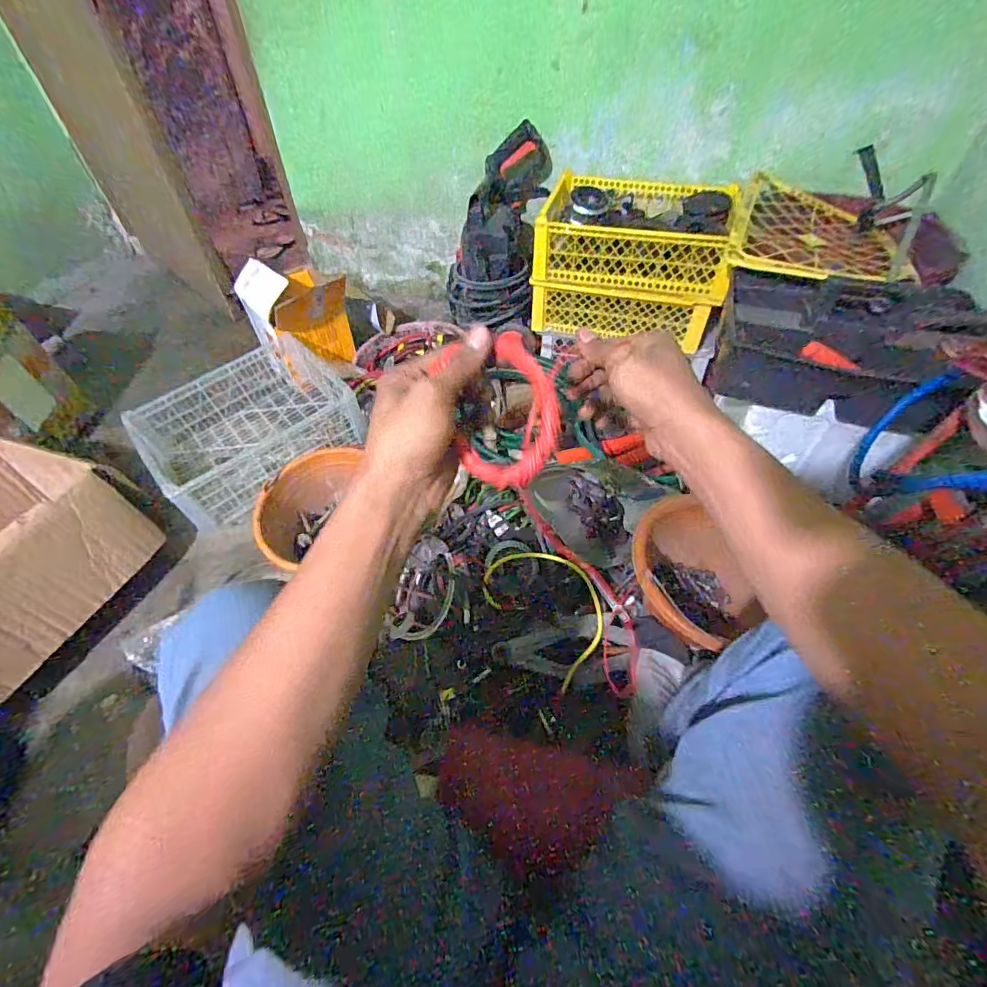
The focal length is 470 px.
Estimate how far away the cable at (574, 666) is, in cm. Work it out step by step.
Endpoints: (490, 563), (573, 678)
Real span ≈ 25.2 cm
Span in pixels = sqrt((573 - 490)^2 + (678 - 563)^2) = 142 px
Depth = focal length * real span / span in pixels = 470 * 25.2 / 142 = 83.4 cm
